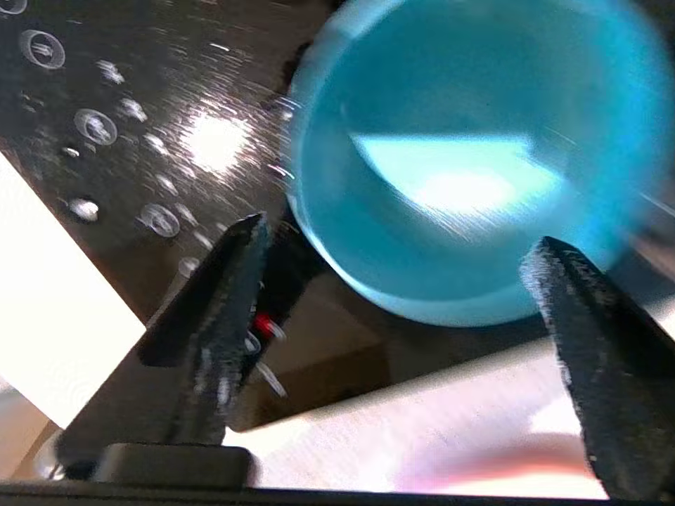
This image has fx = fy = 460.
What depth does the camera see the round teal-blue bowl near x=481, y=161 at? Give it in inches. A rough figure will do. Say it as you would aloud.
Eight inches
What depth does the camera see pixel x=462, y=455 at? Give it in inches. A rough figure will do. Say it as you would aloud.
Thirteen inches
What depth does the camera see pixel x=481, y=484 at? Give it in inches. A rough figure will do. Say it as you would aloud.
Thirteen inches
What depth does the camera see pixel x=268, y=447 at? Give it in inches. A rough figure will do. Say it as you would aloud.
Twelve inches
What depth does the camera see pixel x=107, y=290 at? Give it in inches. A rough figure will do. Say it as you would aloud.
Ten inches
